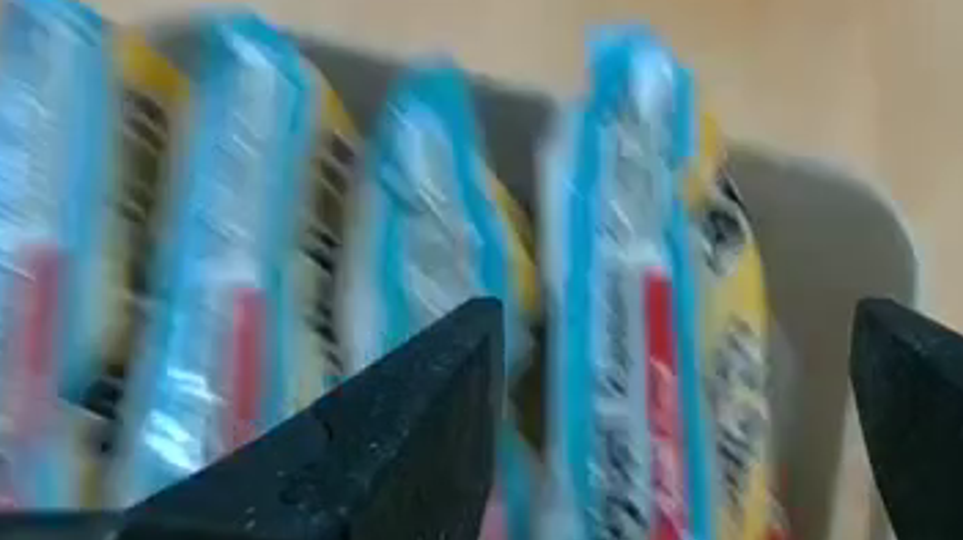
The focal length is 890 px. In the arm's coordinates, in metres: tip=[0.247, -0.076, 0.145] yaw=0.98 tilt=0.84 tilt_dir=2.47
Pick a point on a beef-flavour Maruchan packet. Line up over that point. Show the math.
Beef-flavour Maruchan packet: at (229, 374)
Going straight down, the gripper lands at: (578, 504)
Offset right in the picture ≈ -0.063 m
Offset up in the picture ≈ 0.002 m
Picture right, in the arm's axes = (cos(yaw), sin(yaw)) = (cos(0.98), sin(0.98)) = (0.557, 0.830)
Picture up, in the arm's axes = (-sin(yaw), cos(yaw)) = (-0.830, 0.557)
Move = offset right * picture right + offset up * picture up = -0.063 * (0.557, 0.830) + 0.002 * (-0.830, 0.557) = (-0.037, -0.051) m
New position = tip + move = (0.247, -0.076) + (-0.037, -0.051) = (0.210, -0.127) m
Distance to move = sqrt((-0.037)^2 + (-0.051)^2) = 0.063 m
Lined up to begin with (within 0.02 m)? 0.063 >= 0.02, so no
